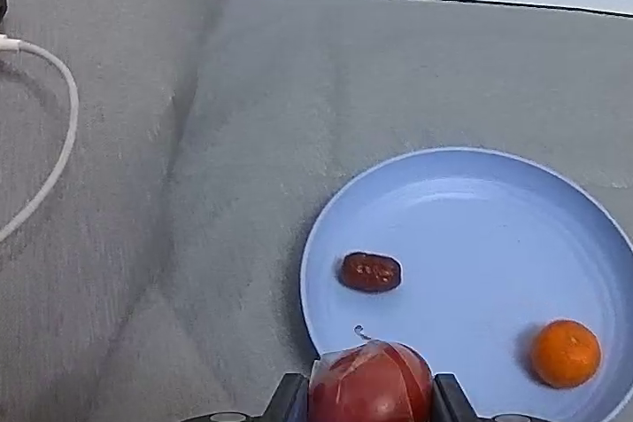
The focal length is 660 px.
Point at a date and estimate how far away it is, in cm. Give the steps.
Position in the image: (370, 272)
Opposite edges: (336, 273), (401, 273)
Size in the image = 401 - 336 = 65 px
True size ≈ 3.5 cm
Depth = focal length × true size / size in the image = 660 × 3.5 / 65 = 35.5 cm
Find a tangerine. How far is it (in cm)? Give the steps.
Position in the image: (564, 352)
Opposite edges: (566, 319), (566, 387)
Size in the image = 387 - 319 = 68 px
True size ≈ 3.5 cm
Depth = focal length × true size / size in the image = 660 × 3.5 / 68 = 34.0 cm
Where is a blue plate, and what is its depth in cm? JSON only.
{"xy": [471, 206], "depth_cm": 39.8}
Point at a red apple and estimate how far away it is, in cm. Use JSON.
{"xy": [367, 407], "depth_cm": 13.4}
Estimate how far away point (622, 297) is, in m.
0.359
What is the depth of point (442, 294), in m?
0.364
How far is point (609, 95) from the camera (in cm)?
48.5
